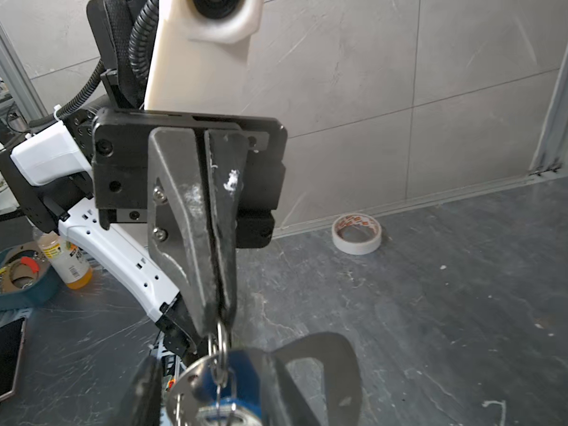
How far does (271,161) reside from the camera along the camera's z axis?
175 millimetres

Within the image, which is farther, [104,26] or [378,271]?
[378,271]

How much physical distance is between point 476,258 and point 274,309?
0.36m

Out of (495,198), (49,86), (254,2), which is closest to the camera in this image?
(254,2)

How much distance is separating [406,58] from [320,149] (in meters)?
0.22

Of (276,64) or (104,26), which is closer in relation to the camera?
(104,26)

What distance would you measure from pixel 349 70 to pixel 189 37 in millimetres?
585

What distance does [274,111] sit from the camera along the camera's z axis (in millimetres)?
654

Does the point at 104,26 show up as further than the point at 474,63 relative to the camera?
No

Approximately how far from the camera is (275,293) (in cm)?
62.0

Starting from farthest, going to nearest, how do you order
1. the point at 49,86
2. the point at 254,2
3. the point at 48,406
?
the point at 49,86 → the point at 48,406 → the point at 254,2

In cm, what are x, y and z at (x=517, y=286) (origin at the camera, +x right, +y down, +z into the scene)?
(34.4, 10.1, 59.3)

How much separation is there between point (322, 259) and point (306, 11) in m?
0.44

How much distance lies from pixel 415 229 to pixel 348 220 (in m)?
0.12

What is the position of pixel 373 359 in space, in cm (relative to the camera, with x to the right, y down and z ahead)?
(12.1, 19.7, 52.2)

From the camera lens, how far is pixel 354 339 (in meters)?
0.54

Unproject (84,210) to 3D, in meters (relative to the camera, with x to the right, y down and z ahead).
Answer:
(-0.292, -0.002, 0.414)

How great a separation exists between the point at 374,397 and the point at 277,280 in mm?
234

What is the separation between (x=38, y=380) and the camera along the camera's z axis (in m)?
0.52

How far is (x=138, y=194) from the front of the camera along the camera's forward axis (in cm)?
15.3

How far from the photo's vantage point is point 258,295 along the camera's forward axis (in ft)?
2.04

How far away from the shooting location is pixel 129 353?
1.789 ft

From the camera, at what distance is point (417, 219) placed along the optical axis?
72.8 cm
